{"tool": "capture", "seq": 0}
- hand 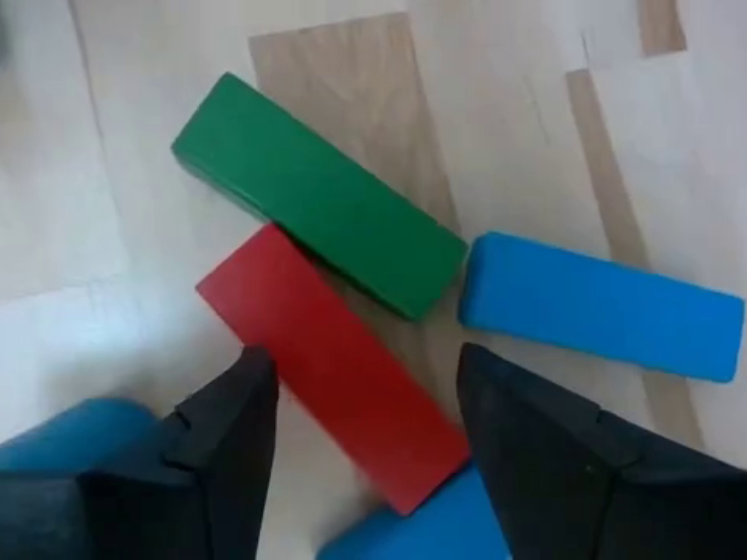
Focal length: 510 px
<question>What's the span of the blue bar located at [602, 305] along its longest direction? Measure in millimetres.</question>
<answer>77 mm</answer>
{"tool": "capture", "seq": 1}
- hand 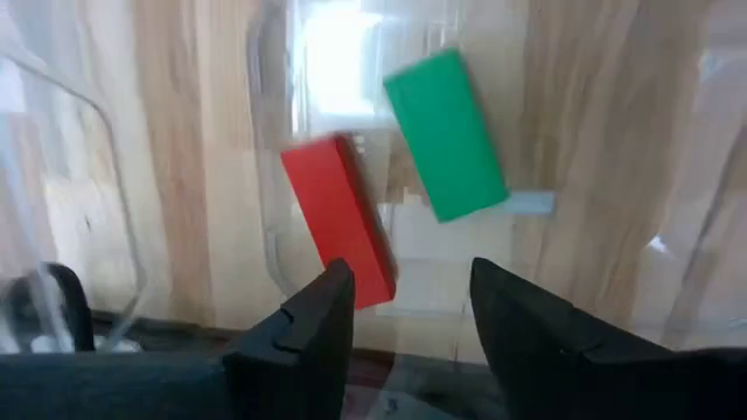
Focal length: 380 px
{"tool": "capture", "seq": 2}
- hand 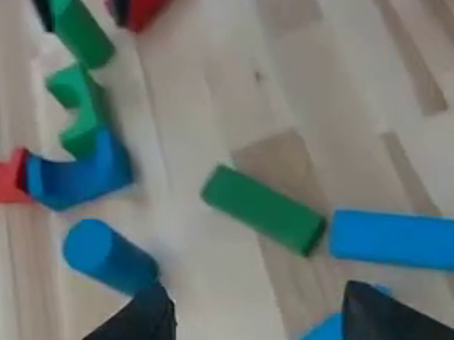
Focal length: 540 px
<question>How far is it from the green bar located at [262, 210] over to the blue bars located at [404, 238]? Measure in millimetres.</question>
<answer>80 mm</answer>
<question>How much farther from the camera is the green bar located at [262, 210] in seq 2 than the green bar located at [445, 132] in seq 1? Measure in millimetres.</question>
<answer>175 mm</answer>
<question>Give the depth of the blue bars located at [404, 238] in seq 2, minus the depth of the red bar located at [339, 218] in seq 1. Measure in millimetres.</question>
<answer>132 mm</answer>
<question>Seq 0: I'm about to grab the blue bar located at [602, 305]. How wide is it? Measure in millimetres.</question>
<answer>25 mm</answer>
